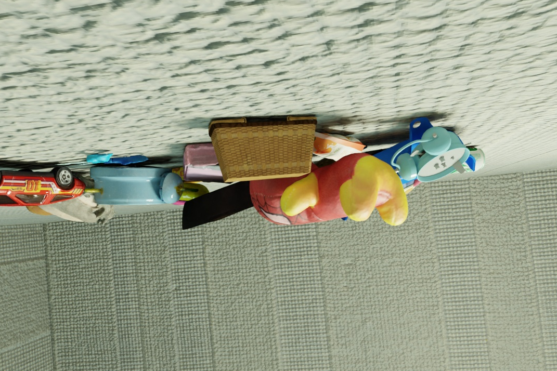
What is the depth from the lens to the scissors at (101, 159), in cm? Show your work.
Opposite edges: (65, 165), (148, 158)
True size parallel to the image plane ≈ 11.5 cm
Apparent size = √((148 - 65)² + (165 - 158)²) = 83 px
Focal length ≈ 480 px
Distance from the camera = focal length × true size / apparent size = 480 × 11.5 / 83 = 66.5 cm
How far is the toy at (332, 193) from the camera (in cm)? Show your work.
Opposite edges: (249, 190), (404, 190)
True size parallel to the image plane ≈ 20.0 cm
Apparent size = 404 - 249 = 155 px
Distance from the camera = focal length × true size / apparent size = 480 × 20.0 / 155 = 61.9 cm
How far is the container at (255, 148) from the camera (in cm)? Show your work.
Opposite edges: (208, 133), (315, 128)
True size parallel to the image plane ≈ 11.8 cm
Apparent size = √((315 - 208)² + (133 - 128)²) = 107 px
Distance from the camera = focal length × true size / apparent size = 480 × 11.8 / 107 = 52.9 cm
